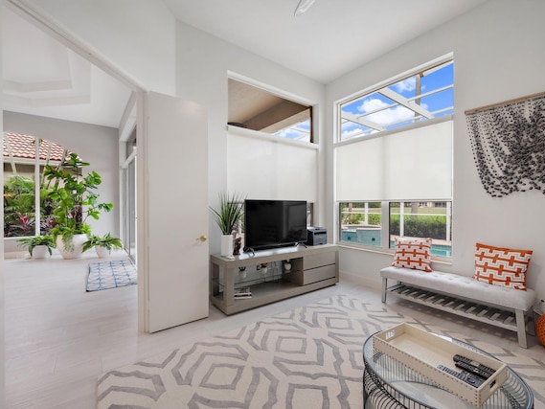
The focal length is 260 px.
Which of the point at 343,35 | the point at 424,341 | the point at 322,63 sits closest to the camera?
the point at 424,341

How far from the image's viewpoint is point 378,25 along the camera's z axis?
3.08 metres

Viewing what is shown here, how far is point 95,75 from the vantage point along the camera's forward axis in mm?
3916

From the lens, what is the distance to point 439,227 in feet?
10.6

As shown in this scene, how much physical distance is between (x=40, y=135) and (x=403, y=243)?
7.30m

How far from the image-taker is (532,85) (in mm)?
2480

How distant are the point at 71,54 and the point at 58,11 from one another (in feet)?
7.97

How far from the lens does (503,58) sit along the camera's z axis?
8.70 feet

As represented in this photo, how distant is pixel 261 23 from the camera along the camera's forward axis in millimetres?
3046

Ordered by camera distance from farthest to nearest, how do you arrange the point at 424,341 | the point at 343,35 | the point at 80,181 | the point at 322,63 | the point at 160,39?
the point at 80,181
the point at 322,63
the point at 343,35
the point at 160,39
the point at 424,341

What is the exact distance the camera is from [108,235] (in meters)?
6.02

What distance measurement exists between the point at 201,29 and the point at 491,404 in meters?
4.06

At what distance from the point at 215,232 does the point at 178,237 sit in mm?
722

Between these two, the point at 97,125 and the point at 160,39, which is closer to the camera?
the point at 160,39

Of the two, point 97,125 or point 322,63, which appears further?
point 97,125

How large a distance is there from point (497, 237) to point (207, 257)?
3040mm

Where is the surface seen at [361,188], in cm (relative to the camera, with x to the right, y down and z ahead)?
(135, -25, 397)

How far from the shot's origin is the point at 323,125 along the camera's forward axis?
4.47 m

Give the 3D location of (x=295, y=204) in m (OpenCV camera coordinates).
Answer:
(0.32, 0.00, 3.66)

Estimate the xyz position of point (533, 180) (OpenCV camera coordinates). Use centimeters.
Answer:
(248, -23, 246)

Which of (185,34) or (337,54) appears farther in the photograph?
(337,54)

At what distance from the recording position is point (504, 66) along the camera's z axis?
104 inches

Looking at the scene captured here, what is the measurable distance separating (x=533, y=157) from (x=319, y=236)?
2398 mm
